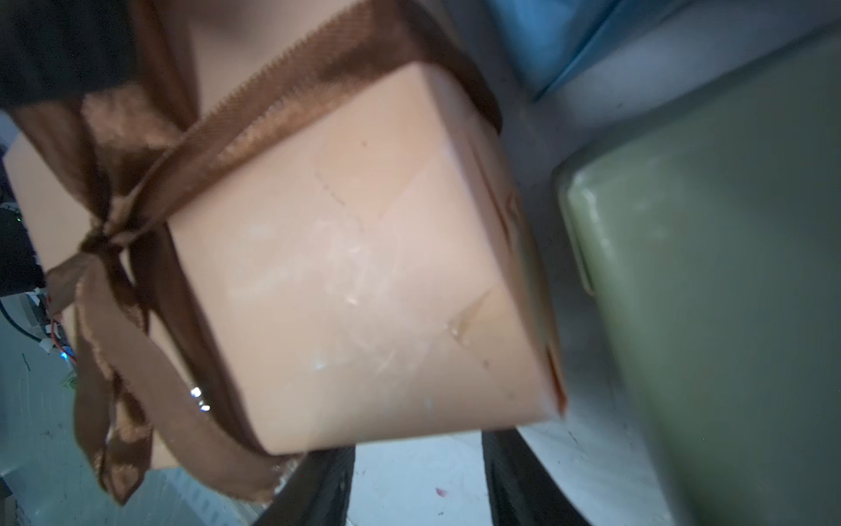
- hand move to the olive green box seen at x=706, y=272: 4.1 cm right, then 6.7 cm up, then 2.6 cm back.
- fingertip centering move for the peach box seen at x=364, y=272: 1.1 cm left, then 5.8 cm up.
